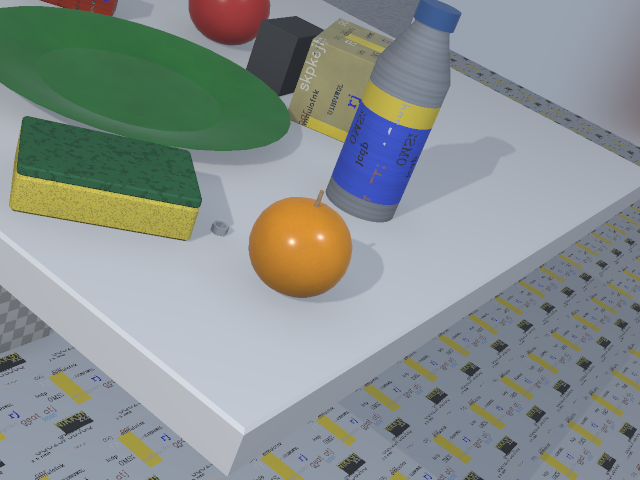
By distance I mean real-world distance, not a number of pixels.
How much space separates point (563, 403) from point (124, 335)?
76.28 inches

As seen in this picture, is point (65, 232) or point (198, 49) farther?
point (198, 49)

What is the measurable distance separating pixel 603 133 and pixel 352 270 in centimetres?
454.1

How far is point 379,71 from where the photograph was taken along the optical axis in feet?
1.97

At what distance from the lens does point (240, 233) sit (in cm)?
55.5

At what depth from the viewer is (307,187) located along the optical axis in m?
0.65

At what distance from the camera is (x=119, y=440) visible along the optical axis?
1.56 meters

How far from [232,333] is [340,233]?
0.274 feet

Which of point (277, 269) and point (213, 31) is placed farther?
point (213, 31)

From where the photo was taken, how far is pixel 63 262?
461 millimetres

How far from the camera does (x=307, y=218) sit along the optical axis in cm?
48.3

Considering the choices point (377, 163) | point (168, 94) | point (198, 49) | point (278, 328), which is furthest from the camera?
point (198, 49)

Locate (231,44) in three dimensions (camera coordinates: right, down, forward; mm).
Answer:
(-88, -195, 876)

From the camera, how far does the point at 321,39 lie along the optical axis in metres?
0.74

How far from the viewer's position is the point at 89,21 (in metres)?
0.76

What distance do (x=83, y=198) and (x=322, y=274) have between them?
0.14 meters

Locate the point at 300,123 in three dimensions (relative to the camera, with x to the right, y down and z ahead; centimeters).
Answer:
(-1.7, -10.1, 76.3)

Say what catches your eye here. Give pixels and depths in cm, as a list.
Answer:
- plate (136, 80): 71.0 cm
- box (335, 78): 74.0 cm
